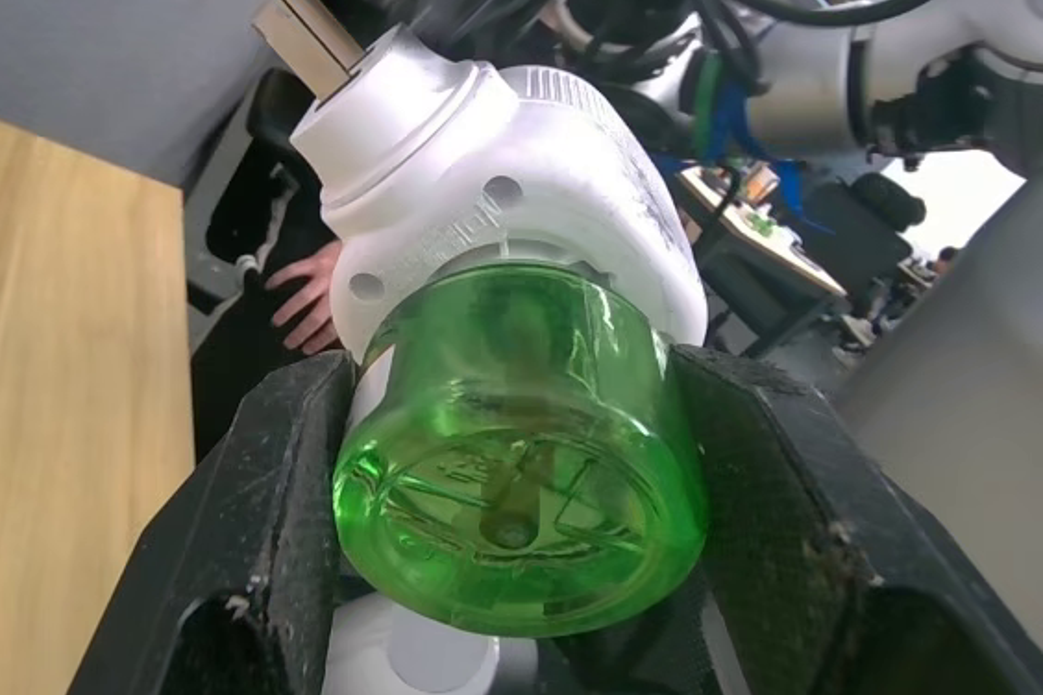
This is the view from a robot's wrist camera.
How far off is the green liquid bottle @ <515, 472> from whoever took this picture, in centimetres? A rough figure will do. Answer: The camera is 8 centimetres from the green liquid bottle @ <515, 472>.
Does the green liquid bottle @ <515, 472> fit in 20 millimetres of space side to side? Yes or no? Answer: No.
